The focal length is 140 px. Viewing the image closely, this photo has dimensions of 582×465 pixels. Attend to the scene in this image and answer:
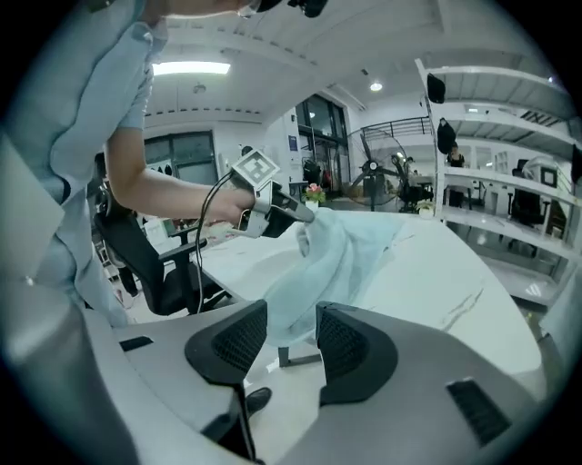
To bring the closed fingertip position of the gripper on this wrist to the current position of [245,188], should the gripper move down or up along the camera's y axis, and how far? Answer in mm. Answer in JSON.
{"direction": "up", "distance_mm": 137}

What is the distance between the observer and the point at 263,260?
0.995 feet

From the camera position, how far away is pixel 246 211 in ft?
0.805

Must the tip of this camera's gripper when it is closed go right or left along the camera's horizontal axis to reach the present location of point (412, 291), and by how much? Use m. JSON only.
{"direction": "right", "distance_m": 0.183}

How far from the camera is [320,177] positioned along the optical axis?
400.0cm

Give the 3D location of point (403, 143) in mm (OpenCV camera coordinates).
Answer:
(4720, -3901, 4208)

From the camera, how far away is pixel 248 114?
255.3 cm

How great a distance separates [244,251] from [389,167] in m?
1.521

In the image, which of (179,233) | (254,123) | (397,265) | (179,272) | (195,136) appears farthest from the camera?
(254,123)

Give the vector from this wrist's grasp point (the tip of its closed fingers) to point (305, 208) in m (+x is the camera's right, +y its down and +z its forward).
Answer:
(0.035, -0.109, 0.179)

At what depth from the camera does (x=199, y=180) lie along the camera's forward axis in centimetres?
259.8

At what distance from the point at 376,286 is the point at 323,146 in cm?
574.9

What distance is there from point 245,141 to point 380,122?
6146mm

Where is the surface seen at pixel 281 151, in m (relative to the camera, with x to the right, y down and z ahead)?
(-0.276, -2.222, 3.306)

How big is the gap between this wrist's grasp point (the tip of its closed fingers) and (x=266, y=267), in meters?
0.172

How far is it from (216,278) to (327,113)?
691.0cm

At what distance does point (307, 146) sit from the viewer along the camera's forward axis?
4.260 m

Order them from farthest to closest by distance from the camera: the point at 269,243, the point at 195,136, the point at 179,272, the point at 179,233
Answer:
the point at 195,136, the point at 179,233, the point at 179,272, the point at 269,243

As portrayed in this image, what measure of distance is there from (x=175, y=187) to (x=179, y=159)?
337.6 cm

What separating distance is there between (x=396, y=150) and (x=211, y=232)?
119.12 inches

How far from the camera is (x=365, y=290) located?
182 millimetres

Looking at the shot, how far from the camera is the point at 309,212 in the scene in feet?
0.961

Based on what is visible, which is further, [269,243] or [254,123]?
[254,123]

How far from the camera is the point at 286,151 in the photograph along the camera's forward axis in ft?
11.170

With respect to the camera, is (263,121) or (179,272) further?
(263,121)

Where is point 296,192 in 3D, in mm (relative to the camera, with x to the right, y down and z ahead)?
(116, -1174, 3748)

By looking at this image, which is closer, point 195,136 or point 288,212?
point 288,212
